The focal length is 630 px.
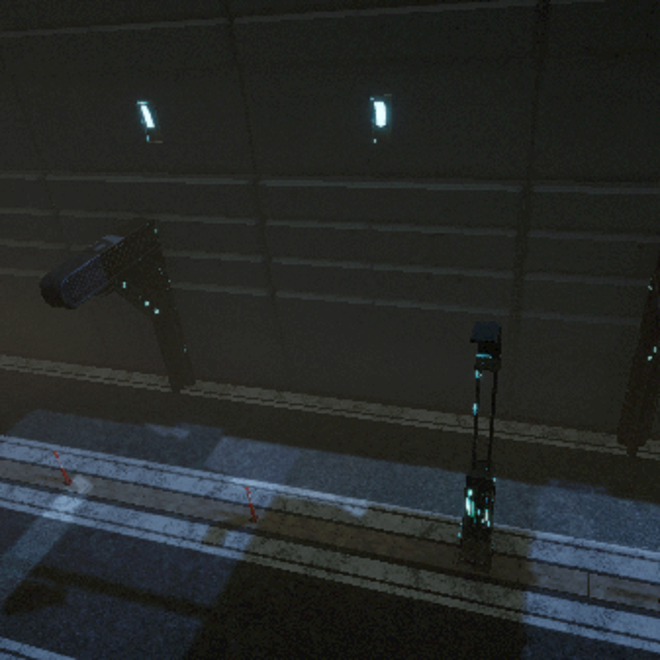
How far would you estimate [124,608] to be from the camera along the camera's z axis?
38.6ft

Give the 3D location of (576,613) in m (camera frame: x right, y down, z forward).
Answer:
(4.44, 5.12, 10.73)

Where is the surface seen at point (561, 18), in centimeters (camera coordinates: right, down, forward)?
(395, -524, 1115)

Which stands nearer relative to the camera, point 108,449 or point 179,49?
point 179,49

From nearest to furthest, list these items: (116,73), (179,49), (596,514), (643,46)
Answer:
(643,46)
(596,514)
(179,49)
(116,73)

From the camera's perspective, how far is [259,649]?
10.7 metres

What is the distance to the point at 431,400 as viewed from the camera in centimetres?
1626

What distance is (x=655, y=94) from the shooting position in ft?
37.4

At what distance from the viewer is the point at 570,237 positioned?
12.9 m

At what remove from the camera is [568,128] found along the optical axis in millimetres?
12110

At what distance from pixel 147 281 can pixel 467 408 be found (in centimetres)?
872

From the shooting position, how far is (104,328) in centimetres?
1892

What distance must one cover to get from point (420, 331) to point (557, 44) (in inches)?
257

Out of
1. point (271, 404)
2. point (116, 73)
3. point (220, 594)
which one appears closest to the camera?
point (220, 594)

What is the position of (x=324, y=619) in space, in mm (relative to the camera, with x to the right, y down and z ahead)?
(-104, 5373, 11112)

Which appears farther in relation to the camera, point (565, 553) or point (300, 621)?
point (565, 553)

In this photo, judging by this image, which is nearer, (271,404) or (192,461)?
(192,461)

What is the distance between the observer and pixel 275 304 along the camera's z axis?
16.4 meters

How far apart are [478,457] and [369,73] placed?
865 cm

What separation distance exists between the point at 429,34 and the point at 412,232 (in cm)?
380

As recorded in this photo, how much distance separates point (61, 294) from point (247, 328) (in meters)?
5.13

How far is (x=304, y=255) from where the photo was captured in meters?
15.2

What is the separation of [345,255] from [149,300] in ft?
17.6
